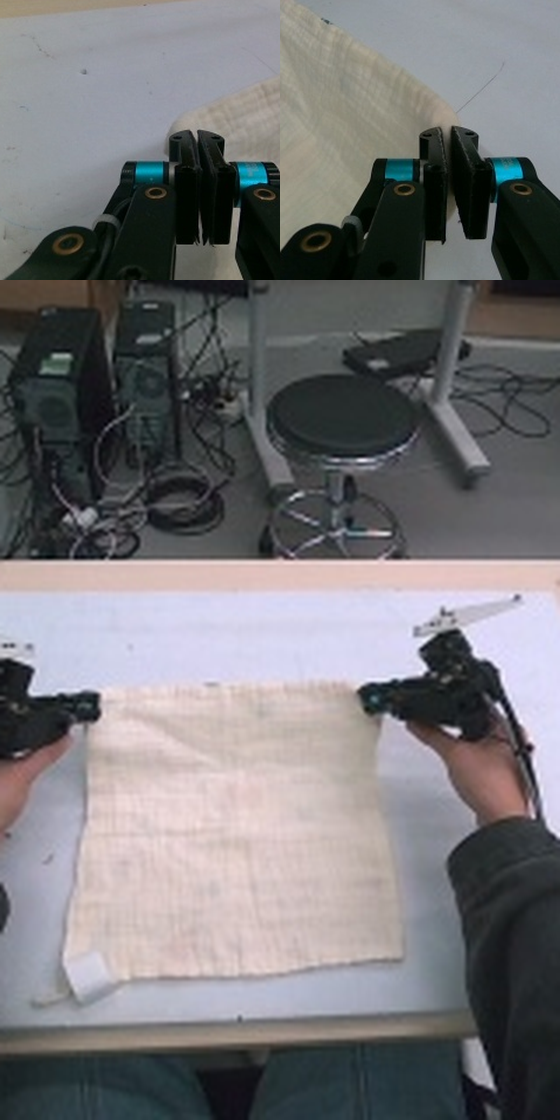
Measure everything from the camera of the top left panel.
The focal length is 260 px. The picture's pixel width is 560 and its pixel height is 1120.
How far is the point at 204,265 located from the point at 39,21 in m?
0.258

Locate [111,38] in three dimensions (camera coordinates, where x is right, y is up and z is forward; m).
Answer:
(-0.028, 0.102, 0.263)

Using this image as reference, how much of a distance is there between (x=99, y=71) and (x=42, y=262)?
0.197 m

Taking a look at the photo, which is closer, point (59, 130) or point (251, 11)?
point (59, 130)

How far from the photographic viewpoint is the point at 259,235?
0.199 ft

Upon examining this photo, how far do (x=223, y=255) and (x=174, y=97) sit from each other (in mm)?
133

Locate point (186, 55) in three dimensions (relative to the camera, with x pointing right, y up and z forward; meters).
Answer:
(0.049, 0.090, 0.266)

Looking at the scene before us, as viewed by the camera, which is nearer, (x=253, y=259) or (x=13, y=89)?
(x=253, y=259)

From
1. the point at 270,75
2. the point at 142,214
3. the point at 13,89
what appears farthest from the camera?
the point at 270,75

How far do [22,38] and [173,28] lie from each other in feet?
0.512

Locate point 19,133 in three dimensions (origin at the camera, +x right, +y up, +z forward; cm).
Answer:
(-7.9, 0.5, 18.0)

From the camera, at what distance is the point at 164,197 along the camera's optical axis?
7.0 cm

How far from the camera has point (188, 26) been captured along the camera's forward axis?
0.996ft

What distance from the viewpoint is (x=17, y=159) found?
168 millimetres

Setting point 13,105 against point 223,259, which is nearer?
point 223,259

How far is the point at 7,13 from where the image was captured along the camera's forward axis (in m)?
0.261

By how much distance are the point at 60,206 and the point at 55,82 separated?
0.349ft

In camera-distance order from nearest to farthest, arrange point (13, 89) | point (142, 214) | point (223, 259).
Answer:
1. point (142, 214)
2. point (223, 259)
3. point (13, 89)

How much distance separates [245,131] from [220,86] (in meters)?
0.093

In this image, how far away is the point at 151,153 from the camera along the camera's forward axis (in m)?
0.184

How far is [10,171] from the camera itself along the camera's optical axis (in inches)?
6.40

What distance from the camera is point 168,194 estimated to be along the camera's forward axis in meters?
0.071

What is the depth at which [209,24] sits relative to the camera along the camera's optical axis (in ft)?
1.040
